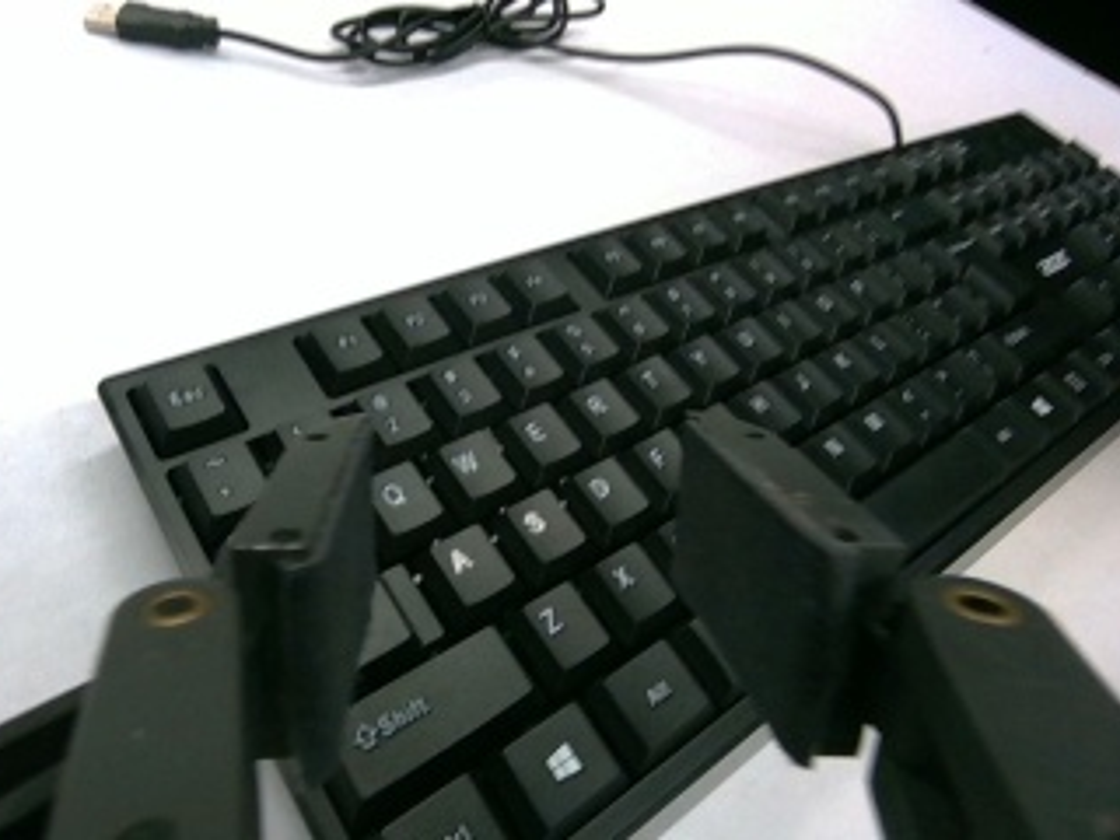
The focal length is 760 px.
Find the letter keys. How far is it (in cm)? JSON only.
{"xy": [540, 526], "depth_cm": 15.7}
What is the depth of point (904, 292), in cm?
23.9
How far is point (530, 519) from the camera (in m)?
0.16
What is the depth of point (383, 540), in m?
0.15
